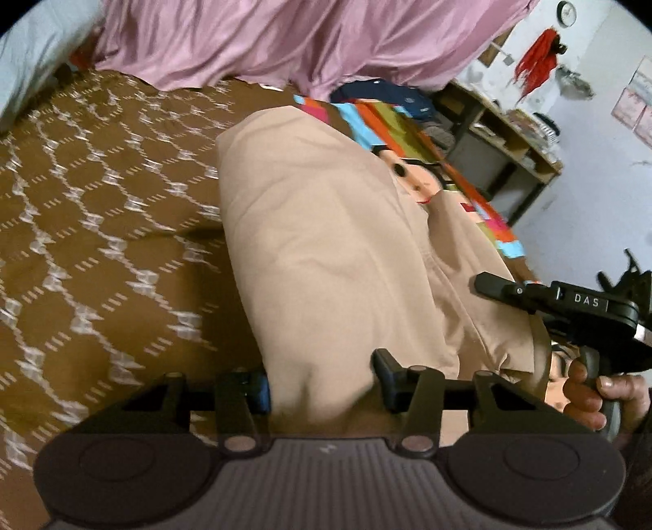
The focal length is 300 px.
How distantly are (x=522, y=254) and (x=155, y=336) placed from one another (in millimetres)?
767

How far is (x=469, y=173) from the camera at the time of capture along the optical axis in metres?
1.90

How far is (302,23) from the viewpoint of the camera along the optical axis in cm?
78.0

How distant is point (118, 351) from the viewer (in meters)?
0.22

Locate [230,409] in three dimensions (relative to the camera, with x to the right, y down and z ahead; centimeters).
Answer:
(-2.8, 3.5, 7.7)

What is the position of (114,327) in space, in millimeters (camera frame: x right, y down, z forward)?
(-201, 41, 229)

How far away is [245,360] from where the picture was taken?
27.0 cm

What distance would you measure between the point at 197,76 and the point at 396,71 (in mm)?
924

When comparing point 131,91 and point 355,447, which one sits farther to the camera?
point 131,91

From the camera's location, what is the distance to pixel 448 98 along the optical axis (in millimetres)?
1124

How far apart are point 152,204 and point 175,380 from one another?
346 mm

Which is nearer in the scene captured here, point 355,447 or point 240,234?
point 355,447

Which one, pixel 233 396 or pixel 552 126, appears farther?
pixel 552 126

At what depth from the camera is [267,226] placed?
0.480 feet

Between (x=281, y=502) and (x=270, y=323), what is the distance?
0.301ft

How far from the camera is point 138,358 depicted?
0.22 metres

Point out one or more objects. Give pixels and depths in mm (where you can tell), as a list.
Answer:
- brown patterned cover [94,228]: 280 mm
- beige folded garment [326,253]

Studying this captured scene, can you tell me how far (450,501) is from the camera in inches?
1.58
